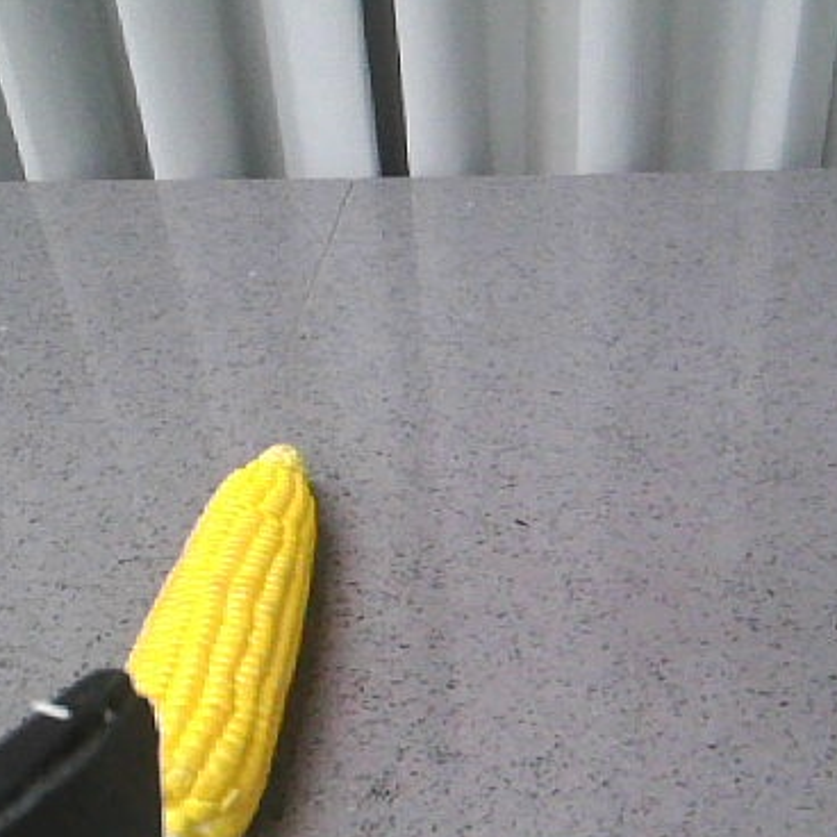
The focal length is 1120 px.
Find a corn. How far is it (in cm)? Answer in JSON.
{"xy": [233, 649], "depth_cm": 33.2}
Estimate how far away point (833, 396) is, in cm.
51.2
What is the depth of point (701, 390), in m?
0.522
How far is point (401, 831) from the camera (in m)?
0.332
